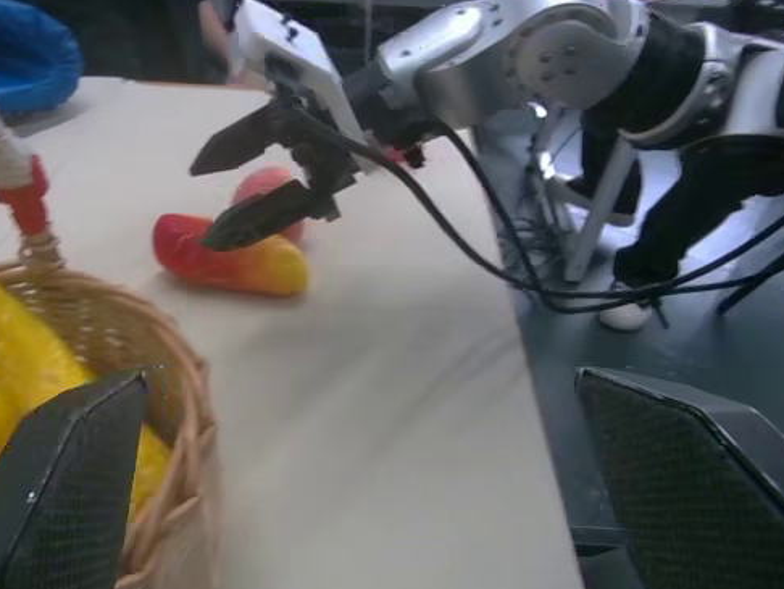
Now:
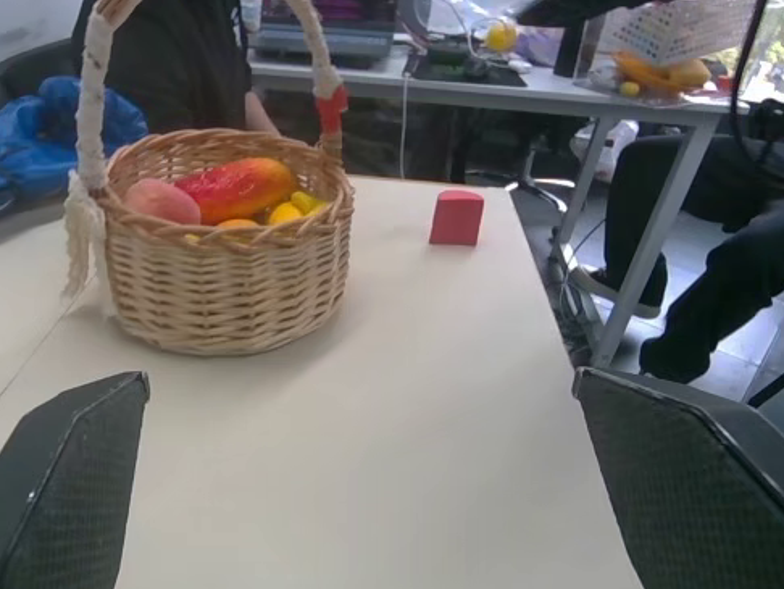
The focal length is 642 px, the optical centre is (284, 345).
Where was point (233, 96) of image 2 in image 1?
[183, 6]
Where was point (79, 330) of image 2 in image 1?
hidden
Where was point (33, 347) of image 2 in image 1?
out of view
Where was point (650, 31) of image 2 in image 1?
out of view
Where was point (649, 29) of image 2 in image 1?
out of view
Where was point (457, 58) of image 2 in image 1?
out of view
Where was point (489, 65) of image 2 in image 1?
out of view
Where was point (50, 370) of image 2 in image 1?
out of view
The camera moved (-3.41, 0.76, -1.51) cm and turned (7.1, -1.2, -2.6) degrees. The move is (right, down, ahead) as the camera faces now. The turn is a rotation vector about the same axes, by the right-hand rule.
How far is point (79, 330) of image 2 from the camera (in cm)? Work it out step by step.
Same point in image 1: hidden, so can't triangulate
Depth ≈ 51.4 cm
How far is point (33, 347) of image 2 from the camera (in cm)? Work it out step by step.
Same point in image 1: out of view, so can't triangulate
Depth ≈ 49.1 cm
